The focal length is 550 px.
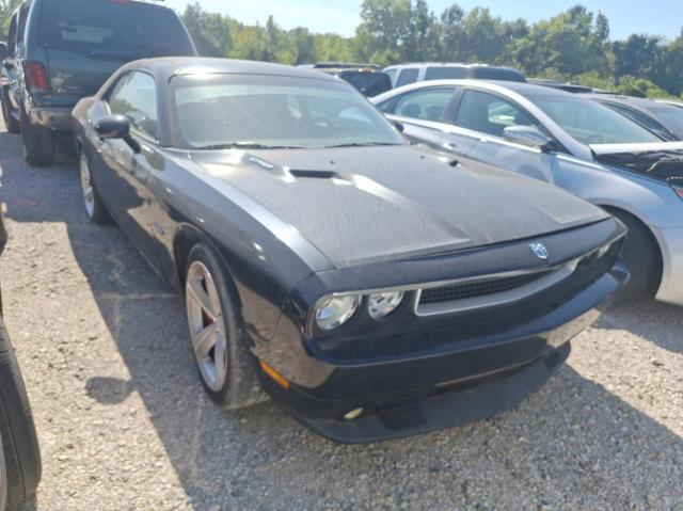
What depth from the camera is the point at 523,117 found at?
4.39 metres

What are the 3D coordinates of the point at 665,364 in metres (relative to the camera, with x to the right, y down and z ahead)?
(1.78, 0.60, 2.99)

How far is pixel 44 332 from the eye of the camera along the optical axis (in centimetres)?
286

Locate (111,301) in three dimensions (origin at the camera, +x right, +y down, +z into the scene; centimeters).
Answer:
(-136, 27, 322)

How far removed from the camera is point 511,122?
452 centimetres

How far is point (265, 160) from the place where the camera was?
2600 mm

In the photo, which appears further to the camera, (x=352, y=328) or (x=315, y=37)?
(x=315, y=37)

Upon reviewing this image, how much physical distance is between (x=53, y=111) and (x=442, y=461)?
5.11 meters

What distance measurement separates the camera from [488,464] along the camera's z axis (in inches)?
84.4

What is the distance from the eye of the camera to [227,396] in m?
2.15

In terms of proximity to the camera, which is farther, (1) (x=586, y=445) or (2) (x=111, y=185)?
(2) (x=111, y=185)

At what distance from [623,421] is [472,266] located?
1.28 metres

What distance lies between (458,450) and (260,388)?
836mm

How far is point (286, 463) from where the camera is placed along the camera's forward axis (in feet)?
6.82

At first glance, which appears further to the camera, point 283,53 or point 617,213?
point 283,53

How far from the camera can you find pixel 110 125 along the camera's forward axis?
9.70 feet

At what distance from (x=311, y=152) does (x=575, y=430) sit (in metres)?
1.82

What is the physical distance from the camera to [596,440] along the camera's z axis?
2.33 m

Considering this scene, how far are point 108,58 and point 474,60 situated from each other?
246 ft

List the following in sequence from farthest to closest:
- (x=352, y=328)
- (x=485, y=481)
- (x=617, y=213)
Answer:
1. (x=617, y=213)
2. (x=485, y=481)
3. (x=352, y=328)

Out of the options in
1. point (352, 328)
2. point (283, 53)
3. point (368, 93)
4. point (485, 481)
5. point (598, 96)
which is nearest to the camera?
point (352, 328)

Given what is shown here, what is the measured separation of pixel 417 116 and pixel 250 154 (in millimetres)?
3123

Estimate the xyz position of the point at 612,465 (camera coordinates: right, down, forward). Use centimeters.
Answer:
(108, 84, 218)
